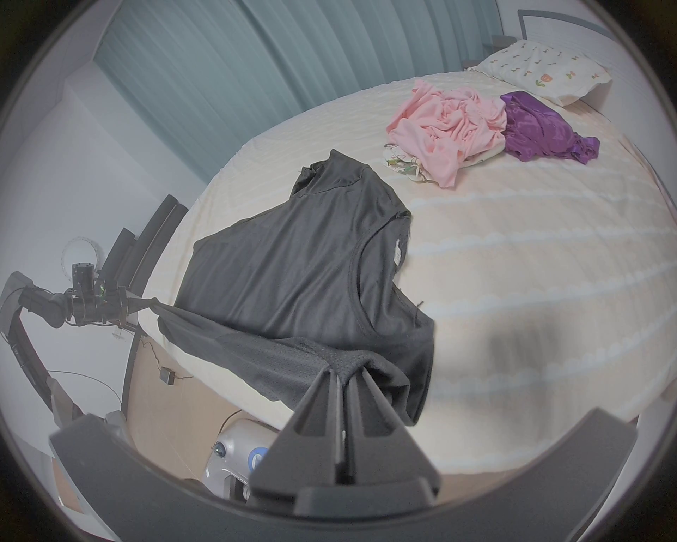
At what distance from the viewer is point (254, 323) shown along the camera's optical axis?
0.250m

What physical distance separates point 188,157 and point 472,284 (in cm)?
283.7

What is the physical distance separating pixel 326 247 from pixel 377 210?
93 mm

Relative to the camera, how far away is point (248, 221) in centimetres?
40.9

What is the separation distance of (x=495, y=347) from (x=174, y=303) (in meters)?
0.688

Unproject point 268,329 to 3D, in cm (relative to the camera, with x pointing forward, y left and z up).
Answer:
(23.3, 9.4, -7.9)

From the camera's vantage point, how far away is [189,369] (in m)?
0.284

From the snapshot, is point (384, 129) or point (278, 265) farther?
point (384, 129)

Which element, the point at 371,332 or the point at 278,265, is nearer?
the point at 371,332

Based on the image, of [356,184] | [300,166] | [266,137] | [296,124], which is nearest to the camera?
[356,184]

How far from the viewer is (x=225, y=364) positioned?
0.220 m

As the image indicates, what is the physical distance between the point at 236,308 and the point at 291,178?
1.157 ft

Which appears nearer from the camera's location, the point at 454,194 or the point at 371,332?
the point at 371,332

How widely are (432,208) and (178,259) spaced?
82.3 cm

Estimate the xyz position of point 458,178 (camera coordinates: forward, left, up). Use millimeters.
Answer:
(240, -193, 148)

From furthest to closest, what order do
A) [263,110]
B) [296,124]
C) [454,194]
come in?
1. [263,110]
2. [296,124]
3. [454,194]

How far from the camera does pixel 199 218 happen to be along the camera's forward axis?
25.92 inches

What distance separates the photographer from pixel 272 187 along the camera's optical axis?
1.528 feet

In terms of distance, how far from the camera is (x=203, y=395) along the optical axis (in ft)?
2.427

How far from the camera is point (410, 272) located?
204mm

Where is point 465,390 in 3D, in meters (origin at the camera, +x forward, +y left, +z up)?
(0.125, -0.116, -0.107)

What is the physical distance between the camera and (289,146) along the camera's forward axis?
61.6 cm

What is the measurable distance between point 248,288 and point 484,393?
0.342m
